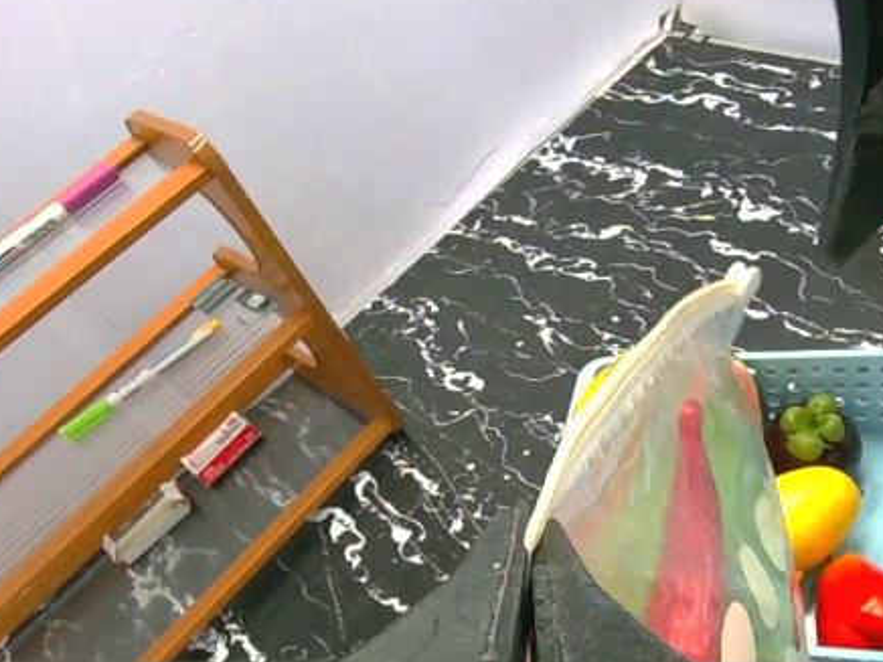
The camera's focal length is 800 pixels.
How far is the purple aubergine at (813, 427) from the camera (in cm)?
54.5
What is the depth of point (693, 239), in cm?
75.0
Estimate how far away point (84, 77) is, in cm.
61.0
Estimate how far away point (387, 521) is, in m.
0.66
